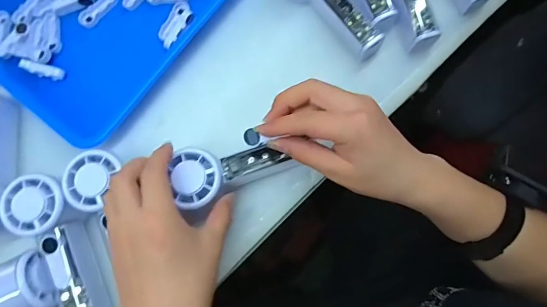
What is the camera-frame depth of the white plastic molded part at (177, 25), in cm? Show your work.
Opposite edges: (188, 3), (162, 42)
Real size across the line of sight ≈ 5.5 cm
Size in pixels = √((188 - 162)² + (42 - 3)²) = 47 px
Focal length ≈ 360 px
Depth = focal length · real size / size in pixels = 360 · 5.5 / 47 = 42.1 cm
